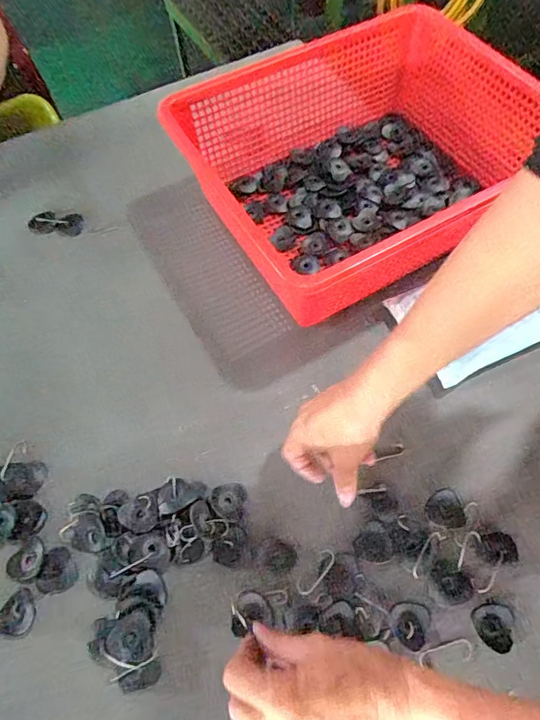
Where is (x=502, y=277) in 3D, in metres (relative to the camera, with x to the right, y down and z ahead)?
(0.152, -0.054, 0.306)

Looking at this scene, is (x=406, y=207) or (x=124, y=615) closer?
(x=124, y=615)

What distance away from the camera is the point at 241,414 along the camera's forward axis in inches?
18.93

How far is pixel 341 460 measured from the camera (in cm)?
37.3

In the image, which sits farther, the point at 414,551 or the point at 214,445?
the point at 214,445

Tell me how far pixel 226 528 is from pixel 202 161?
34.6 cm

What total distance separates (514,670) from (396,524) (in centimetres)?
13.5

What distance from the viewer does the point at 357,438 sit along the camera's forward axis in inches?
13.99

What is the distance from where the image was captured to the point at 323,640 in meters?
0.299

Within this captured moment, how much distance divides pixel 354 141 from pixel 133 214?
32.2 centimetres

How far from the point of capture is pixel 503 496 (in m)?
0.434

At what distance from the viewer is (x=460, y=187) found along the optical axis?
0.609 meters

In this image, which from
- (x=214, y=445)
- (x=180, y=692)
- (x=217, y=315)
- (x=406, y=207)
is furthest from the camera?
(x=406, y=207)

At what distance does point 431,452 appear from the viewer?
17.75 inches

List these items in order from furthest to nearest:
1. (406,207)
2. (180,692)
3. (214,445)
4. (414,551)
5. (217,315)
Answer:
(406,207)
(217,315)
(214,445)
(414,551)
(180,692)

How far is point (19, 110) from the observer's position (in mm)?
745

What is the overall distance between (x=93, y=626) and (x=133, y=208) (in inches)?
18.91

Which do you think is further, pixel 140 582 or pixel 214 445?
pixel 214 445

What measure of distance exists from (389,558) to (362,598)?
41 mm

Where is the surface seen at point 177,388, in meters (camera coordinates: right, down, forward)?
(-0.099, 0.030, 0.502)

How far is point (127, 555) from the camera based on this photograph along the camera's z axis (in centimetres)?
41.0

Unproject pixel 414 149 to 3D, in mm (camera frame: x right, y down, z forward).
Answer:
(201, -294, 654)

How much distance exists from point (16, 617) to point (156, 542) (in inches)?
5.08
